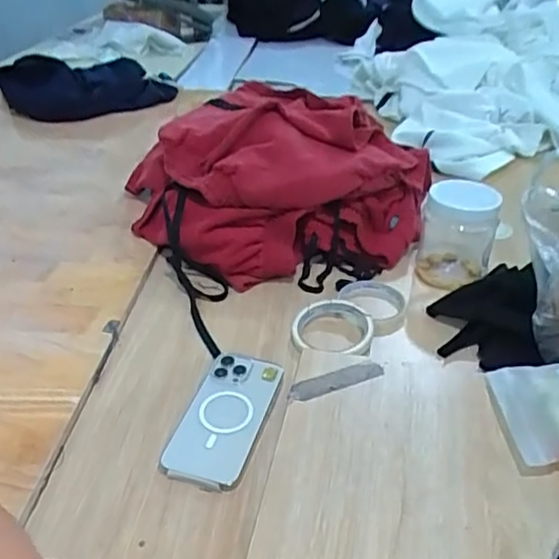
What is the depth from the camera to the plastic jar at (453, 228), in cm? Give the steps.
Opposite edges: (466, 180), (448, 290)
Real size across the line of sight ≈ 15.0 cm
Size in the image = √((466 - 448)² + (290 - 180)²) = 111 px
Focal length ≈ 590 px
Distance = focal length · real size / size in the image = 590 · 15.0 / 111 = 79.7 cm
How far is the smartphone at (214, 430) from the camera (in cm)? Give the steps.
Opposite edges: (249, 357), (193, 482)
Real size across the line of sight ≈ 13.7 cm
Size in the image = √((249 - 193)² + (482 - 357)²) = 137 px
Distance = focal length · real size / size in the image = 590 · 13.7 / 137 = 59.0 cm
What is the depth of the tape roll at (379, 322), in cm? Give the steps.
Opposite edges: (352, 282), (398, 329)
Real size across the line of sight ≈ 8.4 cm
Size in the image = √((398 - 352)² + (329 - 282)²) = 66 px
Distance = focal length · real size / size in the image = 590 · 8.4 / 66 = 75.1 cm
